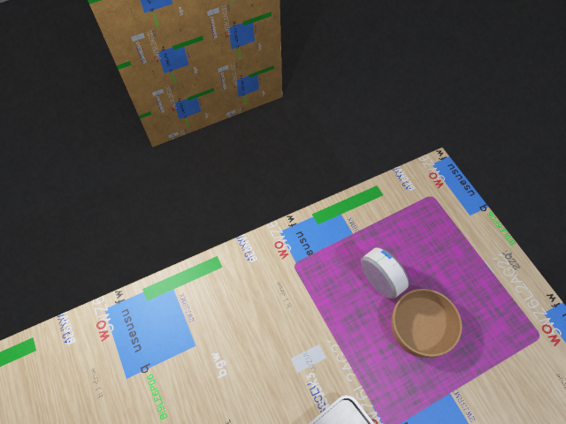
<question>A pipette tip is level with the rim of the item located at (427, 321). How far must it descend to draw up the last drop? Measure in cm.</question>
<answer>3 centimetres.</answer>
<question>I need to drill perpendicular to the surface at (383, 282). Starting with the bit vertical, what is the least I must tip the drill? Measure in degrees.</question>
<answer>89°.</answer>
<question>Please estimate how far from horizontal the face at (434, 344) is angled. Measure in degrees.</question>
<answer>0°.</answer>
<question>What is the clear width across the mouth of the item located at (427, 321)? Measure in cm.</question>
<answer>10 centimetres.</answer>
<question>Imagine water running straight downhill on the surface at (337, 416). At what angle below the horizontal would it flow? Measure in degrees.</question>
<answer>0°.</answer>
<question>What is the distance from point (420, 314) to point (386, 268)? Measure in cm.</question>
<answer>12 centimetres.</answer>
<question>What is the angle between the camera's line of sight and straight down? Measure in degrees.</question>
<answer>28°.</answer>
